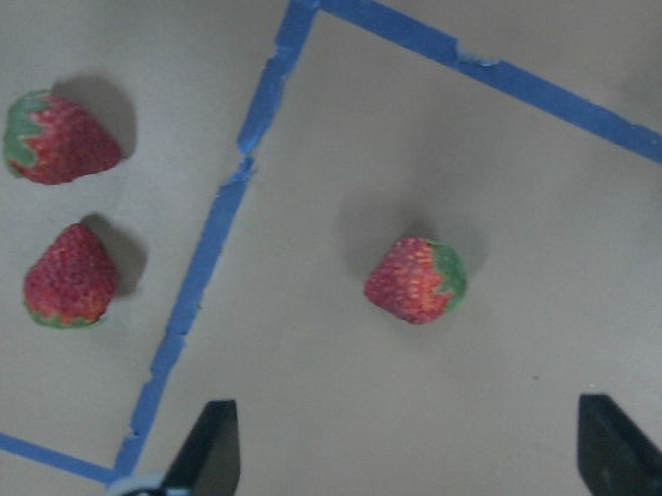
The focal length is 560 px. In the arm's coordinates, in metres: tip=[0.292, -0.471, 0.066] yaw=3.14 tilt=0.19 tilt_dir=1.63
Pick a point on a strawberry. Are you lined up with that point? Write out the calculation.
Strawberry: pixel (417, 282)
Spot straight below the gripper: (391, 298)
Offset right in the picture: about 0.008 m
Offset up in the picture: about 0.019 m
Picture right, in the arm's axes = (cos(yaw), sin(yaw)) = (cos(3.14), sin(3.14)) = (-1.000, 0.002)
Picture up, in the arm's axes = (-sin(yaw), cos(yaw)) = (-0.002, -1.000)
Move = offset right * picture right + offset up * picture up = 0.008 * (-1.000, 0.002) + 0.019 * (-0.002, -1.000) = (-0.008, -0.019) m
New position = tip + move = (0.292, -0.471) + (-0.008, -0.019) = (0.284, -0.490) m
Length of the move = sqrt((-0.008)^2 + (-0.019)^2) = 0.021 m
Lined up (within 0.02 m)? 0.021 >= 0.02, so no
